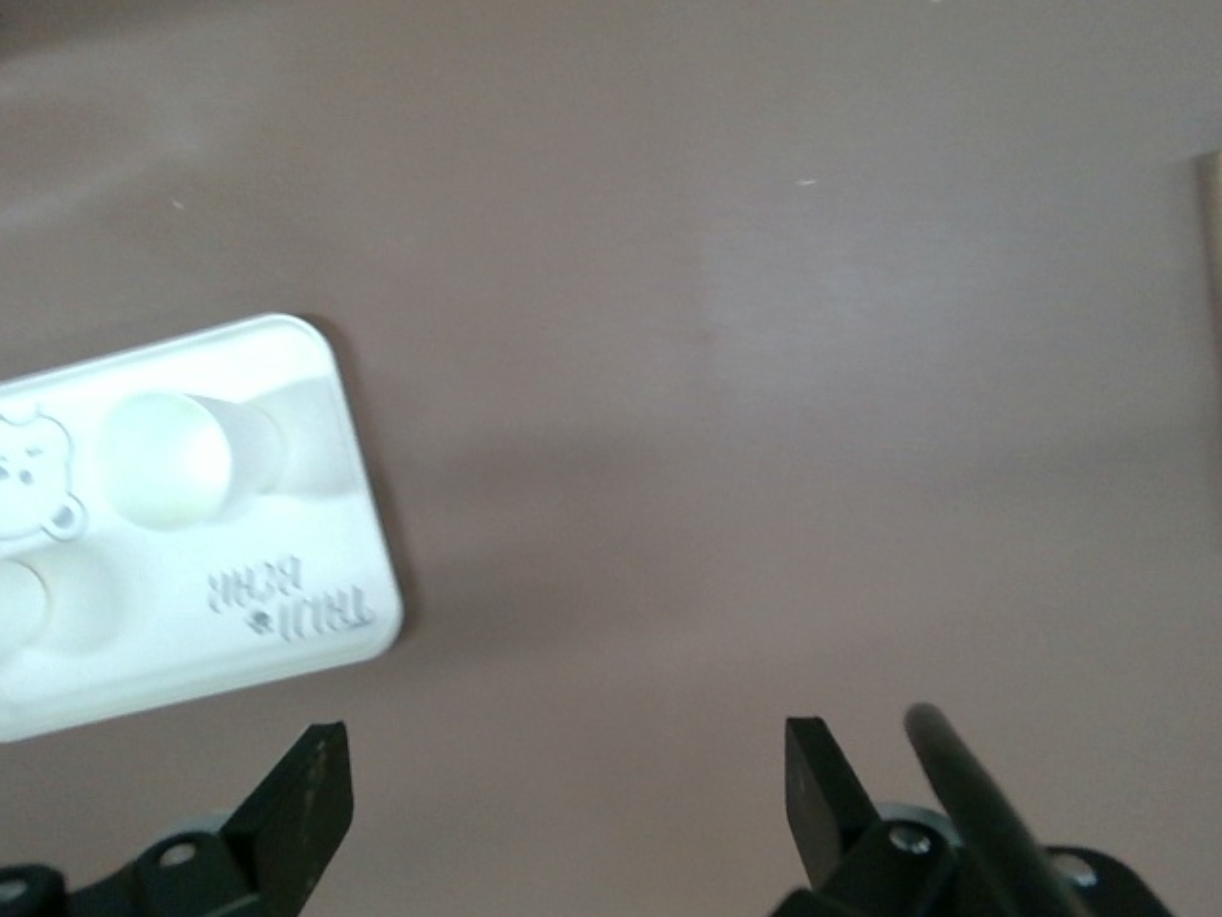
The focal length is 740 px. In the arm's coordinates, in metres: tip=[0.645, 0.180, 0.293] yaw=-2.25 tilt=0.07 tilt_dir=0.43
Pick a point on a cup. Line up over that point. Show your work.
Cup: pixel (184, 459)
Where the gripper would land: (623, 516)
Error right in the image ≈ -0.244 m
Error up in the image ≈ 0.042 m
Image right, in the arm's axes = (cos(yaw), sin(yaw)) = (cos(-2.25), sin(-2.25)) = (-0.628, -0.778)
Image up, in the arm's axes = (-sin(yaw), cos(yaw)) = (0.778, -0.628)
Move = error right × image right + error up × image up = -0.244 × (-0.628, -0.778) + 0.042 × (0.778, -0.628) = (0.186, 0.163) m
Target = tip + move = (0.645, 0.180) + (0.186, 0.163) = (0.831, 0.343) m
Distance to move = √(0.186² + 0.163²) = 0.247 m
Lined up to begin with (within 0.02 m)? 0.247 ≥ 0.02, so no
